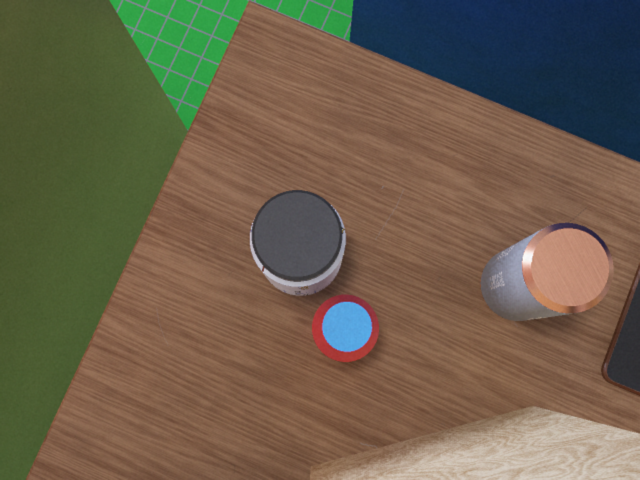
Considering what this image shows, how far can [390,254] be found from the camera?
61.3cm

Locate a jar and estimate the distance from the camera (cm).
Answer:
(298,242), 50.1 cm

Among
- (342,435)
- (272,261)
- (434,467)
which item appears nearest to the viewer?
(434,467)

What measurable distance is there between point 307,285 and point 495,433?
0.149 m

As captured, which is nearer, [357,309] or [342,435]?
[357,309]

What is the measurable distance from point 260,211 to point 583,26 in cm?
73.1

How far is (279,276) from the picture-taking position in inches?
19.69

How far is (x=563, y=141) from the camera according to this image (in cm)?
62.4

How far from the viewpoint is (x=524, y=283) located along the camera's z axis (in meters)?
0.482

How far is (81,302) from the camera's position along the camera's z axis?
1154 mm

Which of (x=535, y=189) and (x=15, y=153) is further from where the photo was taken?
(x=15, y=153)

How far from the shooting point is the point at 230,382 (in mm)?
601

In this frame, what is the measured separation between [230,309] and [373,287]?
0.106 metres

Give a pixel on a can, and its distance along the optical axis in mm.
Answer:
(548, 274), 477 mm

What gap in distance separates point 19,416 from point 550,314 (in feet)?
2.708

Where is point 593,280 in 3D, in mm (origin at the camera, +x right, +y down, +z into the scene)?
(157, 23, 476)

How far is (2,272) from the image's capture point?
85.1cm

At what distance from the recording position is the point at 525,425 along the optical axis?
0.518 m

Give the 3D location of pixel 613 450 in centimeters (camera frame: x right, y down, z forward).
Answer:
(13.4, 9.6, 37.7)
